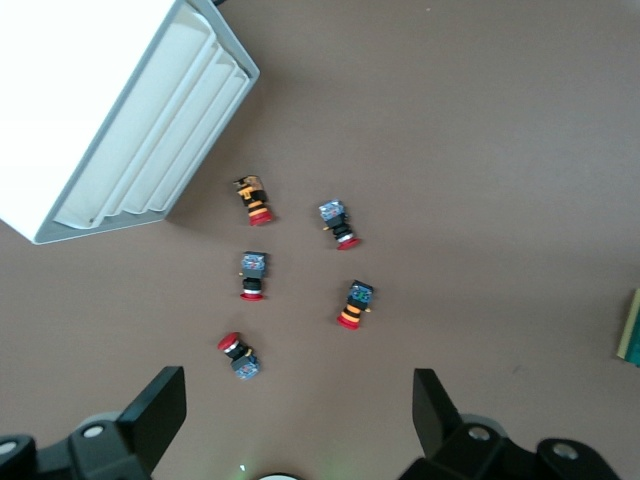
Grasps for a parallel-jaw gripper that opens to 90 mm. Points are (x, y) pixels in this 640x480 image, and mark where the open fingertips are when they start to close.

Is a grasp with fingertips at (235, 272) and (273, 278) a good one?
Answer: Yes

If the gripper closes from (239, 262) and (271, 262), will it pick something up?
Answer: Yes

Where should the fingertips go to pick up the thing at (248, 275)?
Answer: [[240, 274], [270, 276]]

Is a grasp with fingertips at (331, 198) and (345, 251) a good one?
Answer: Yes

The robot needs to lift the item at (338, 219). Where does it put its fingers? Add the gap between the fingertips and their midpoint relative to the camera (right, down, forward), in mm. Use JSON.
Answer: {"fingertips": [[324, 231], [352, 219]], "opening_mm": 51, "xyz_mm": [25, -30, 631]}

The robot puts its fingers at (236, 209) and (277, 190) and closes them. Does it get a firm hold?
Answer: Yes

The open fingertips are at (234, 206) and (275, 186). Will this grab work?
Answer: Yes

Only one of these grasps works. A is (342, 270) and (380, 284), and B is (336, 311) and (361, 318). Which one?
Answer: B

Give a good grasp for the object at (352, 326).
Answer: [[340, 298], [370, 309]]

